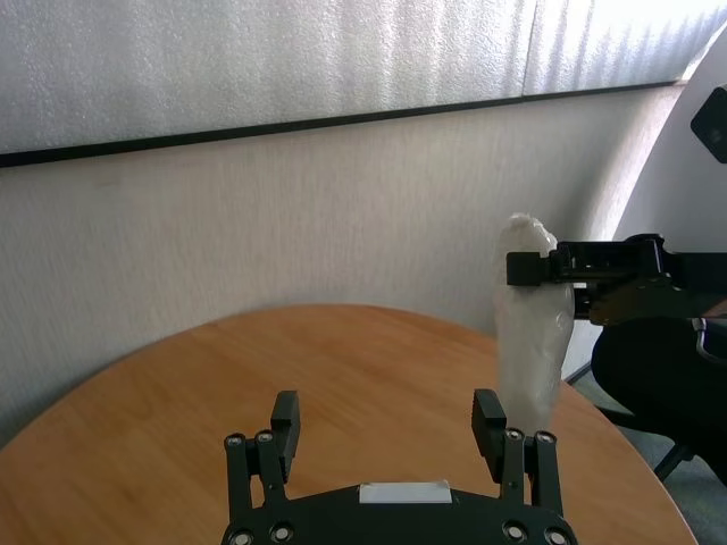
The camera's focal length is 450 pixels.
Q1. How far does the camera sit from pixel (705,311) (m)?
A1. Roughly 0.253 m from the viewpoint.

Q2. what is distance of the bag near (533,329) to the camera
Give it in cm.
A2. I'd estimate 24.5 cm.

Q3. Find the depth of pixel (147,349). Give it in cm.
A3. Approximately 54.6 cm.

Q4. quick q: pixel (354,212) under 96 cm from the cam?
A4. yes

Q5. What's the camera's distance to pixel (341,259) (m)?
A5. The depth is 0.703 m.

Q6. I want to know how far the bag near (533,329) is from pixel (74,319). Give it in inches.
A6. Close to 18.9 in.

